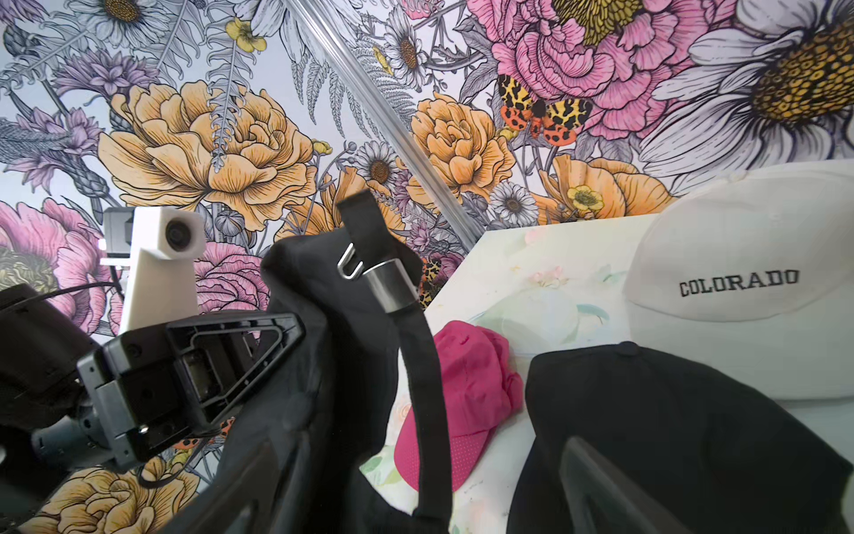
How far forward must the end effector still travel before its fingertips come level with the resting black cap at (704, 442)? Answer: 6.6 cm.
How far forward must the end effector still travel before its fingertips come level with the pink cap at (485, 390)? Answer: 22.5 cm.
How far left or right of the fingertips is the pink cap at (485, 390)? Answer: Right 8.3 cm.
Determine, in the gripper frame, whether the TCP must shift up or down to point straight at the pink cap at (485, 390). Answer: Down.
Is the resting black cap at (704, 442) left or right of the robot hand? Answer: Right.
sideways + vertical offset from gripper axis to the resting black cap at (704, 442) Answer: Right 18.1 cm / down 8.3 cm.
